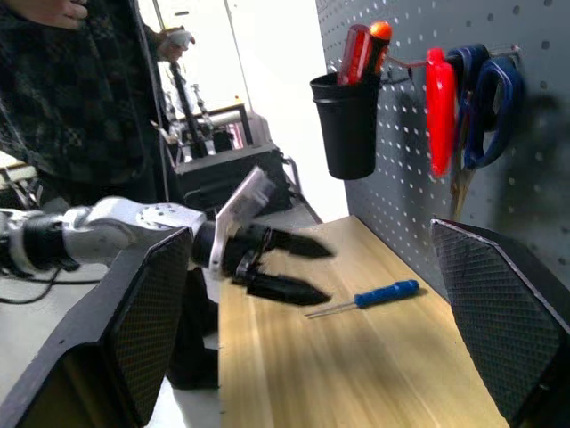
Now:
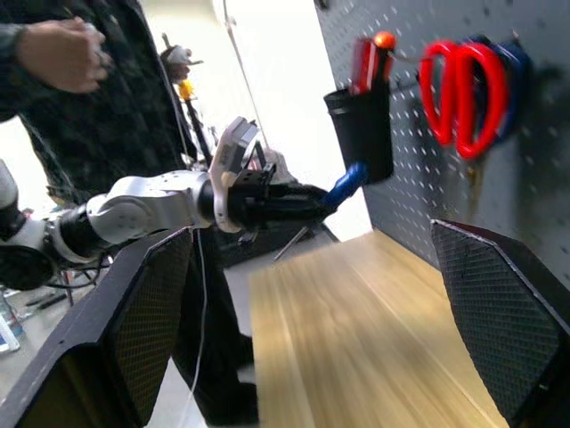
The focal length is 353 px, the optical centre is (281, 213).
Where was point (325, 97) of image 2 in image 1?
[312, 83]
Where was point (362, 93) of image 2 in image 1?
[350, 83]
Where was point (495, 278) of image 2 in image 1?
on the gripper
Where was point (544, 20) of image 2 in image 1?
[549, 39]
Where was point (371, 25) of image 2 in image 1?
[368, 7]
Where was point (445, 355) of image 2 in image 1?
[406, 357]
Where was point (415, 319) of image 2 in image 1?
[381, 317]
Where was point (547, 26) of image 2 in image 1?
[551, 46]
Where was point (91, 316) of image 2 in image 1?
on the gripper
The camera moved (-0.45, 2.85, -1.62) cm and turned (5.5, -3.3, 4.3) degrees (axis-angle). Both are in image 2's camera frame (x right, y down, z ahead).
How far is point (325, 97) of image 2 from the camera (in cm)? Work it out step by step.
Match in image 1: (312, 83)
Lens distortion: small
Without the rotation = (312, 83) rotated by (-5.5, 3.3, -4.3) degrees = (323, 117)
Shift in y = 117 - 97 = 20 px
Pixels from centre = 117 - 213 = -96 px
Depth = (focal length * move down - pixels from centre * move ahead) / shift = (353 * 2.85 - (-96) * (-1.62)) / 20 = (1006.05 - 155.52) / 20 = 850.53 / 20 = 42.5 cm
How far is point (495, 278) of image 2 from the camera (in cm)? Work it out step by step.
Match in image 1: it moves with the camera, so can't triangulate
Depth by eye ≈ 7.3 cm
